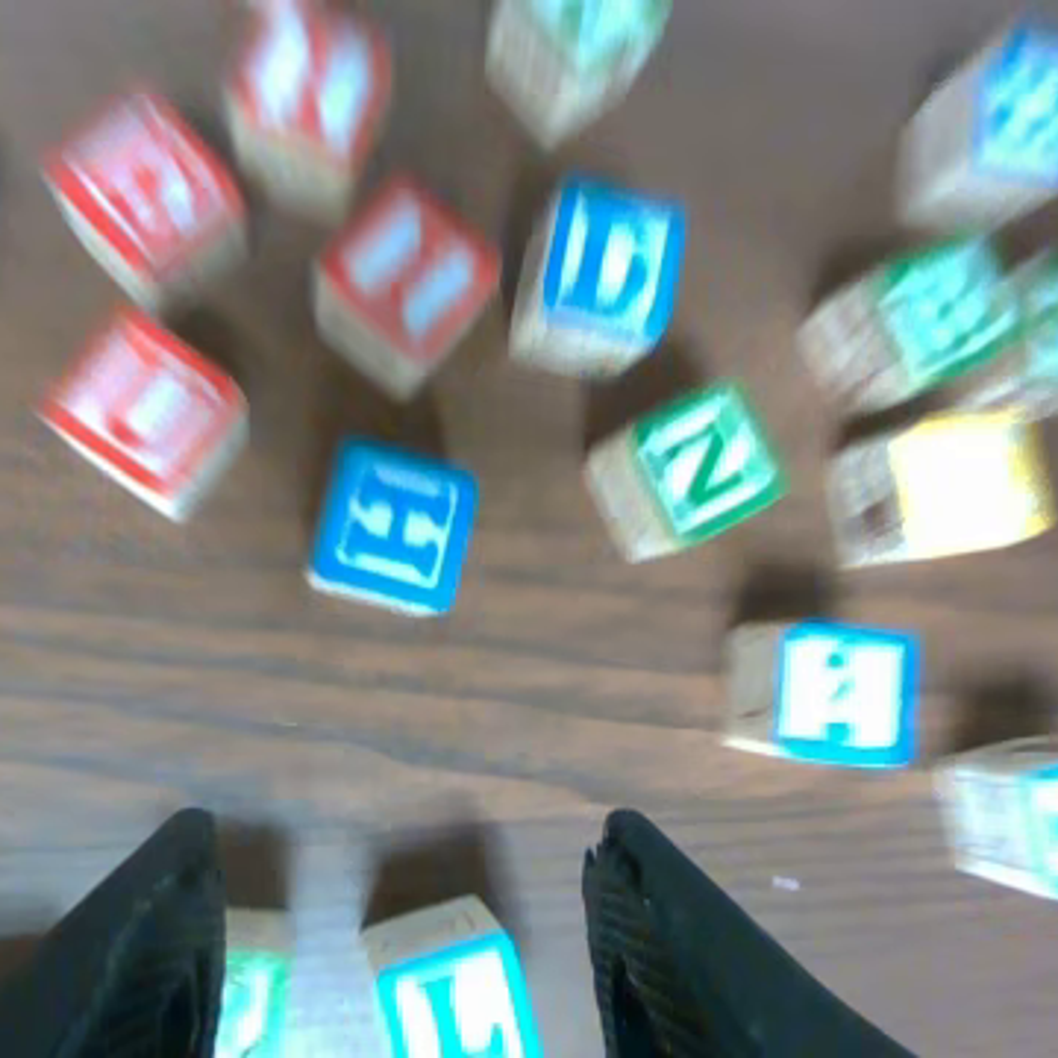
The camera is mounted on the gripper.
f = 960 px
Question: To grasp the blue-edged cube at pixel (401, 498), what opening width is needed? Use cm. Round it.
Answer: 3 cm

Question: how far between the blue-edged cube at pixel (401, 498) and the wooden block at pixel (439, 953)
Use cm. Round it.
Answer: 9 cm

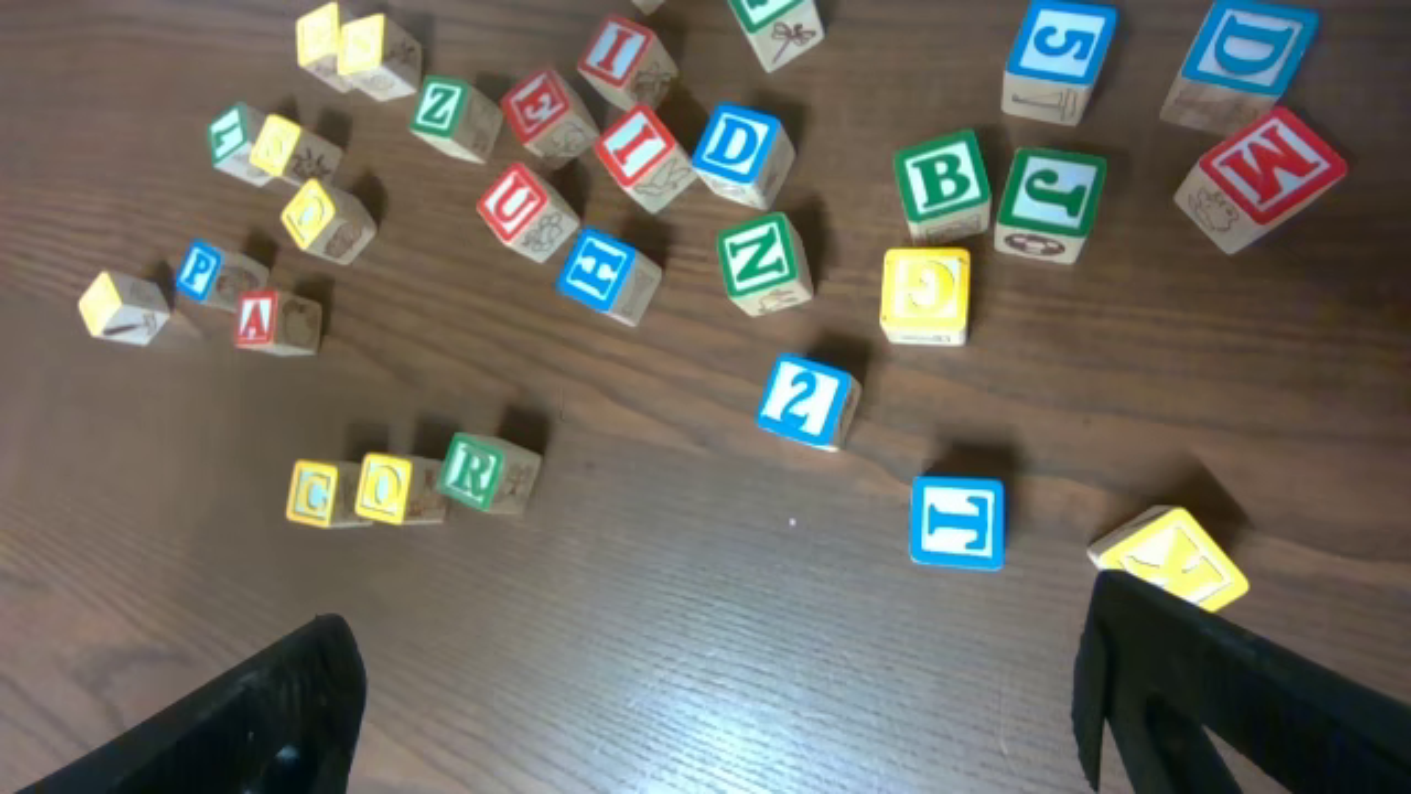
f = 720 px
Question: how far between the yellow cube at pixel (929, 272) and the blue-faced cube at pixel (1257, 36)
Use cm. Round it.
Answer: 13 cm

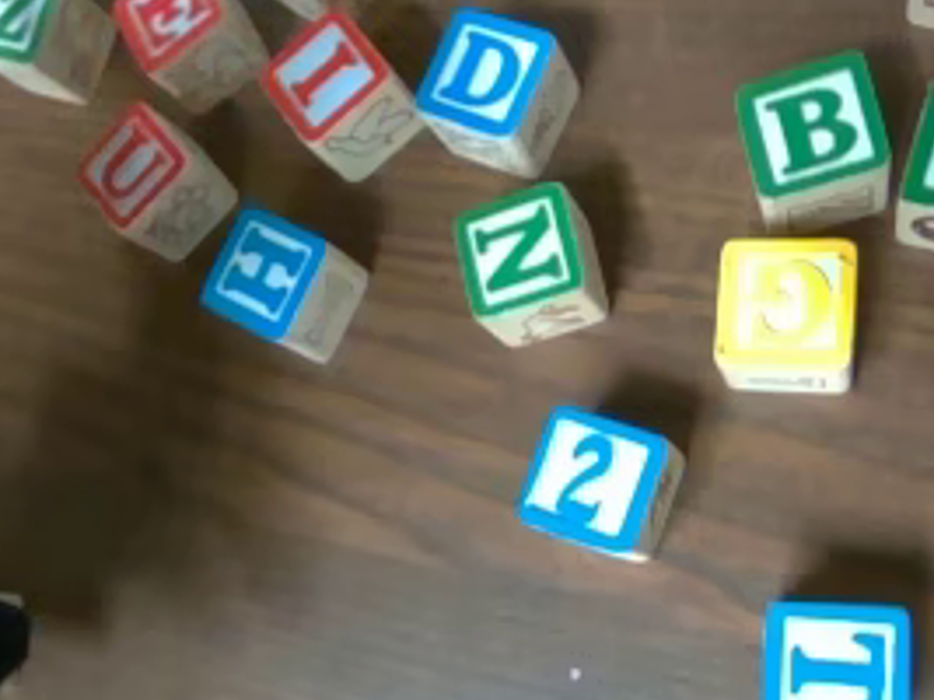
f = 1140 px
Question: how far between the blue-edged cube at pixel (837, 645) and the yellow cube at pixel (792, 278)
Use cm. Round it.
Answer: 8 cm

